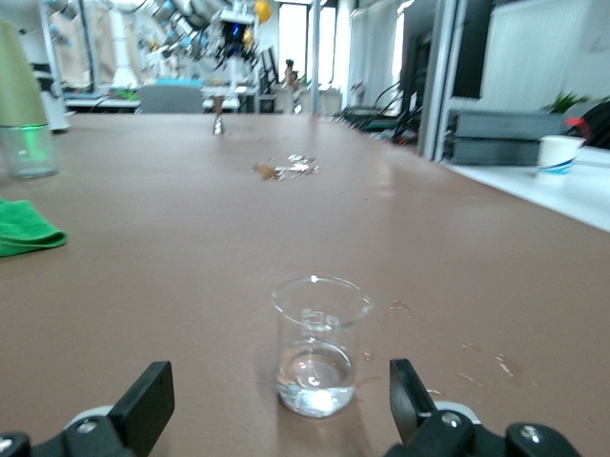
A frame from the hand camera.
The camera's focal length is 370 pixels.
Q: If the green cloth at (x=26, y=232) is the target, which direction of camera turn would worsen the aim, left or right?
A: right
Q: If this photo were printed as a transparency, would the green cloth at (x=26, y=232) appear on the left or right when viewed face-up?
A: left
